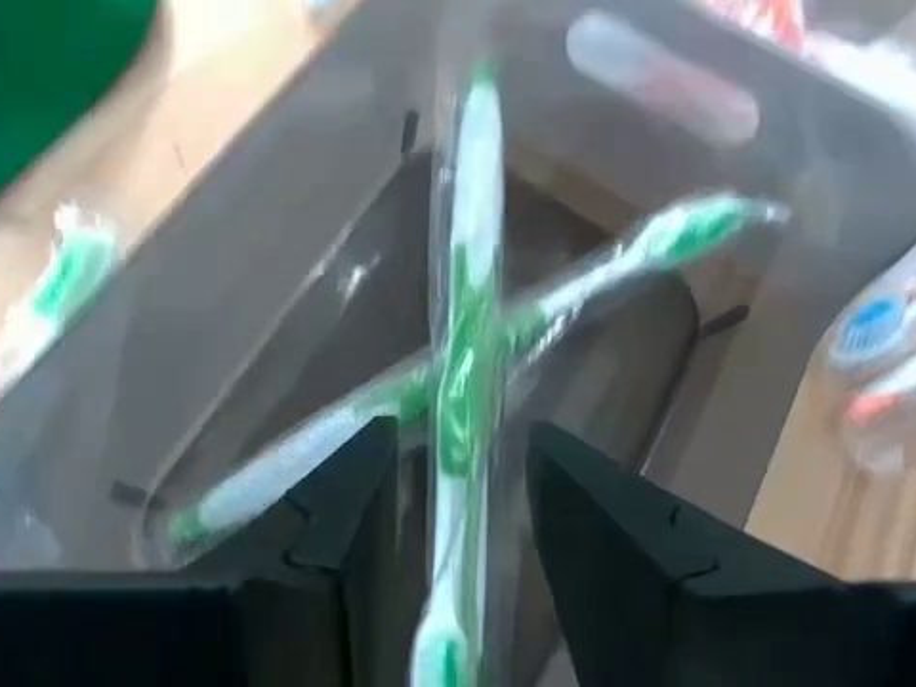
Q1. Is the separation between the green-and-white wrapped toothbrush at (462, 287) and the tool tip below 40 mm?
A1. No.

